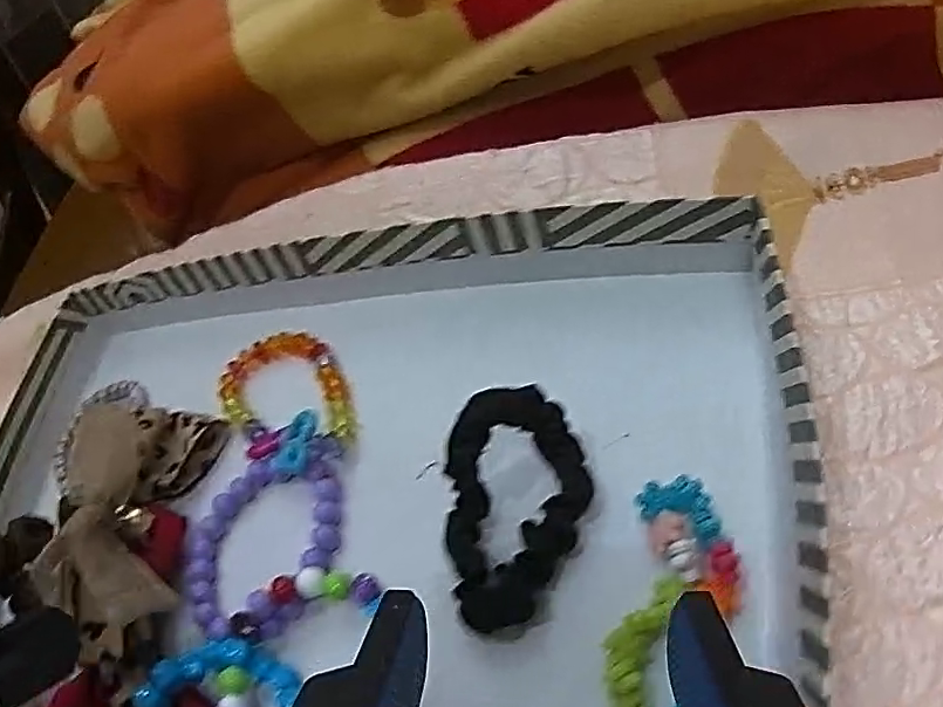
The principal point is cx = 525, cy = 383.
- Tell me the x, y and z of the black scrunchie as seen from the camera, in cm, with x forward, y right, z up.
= (20.3, -1.2, -5.0)
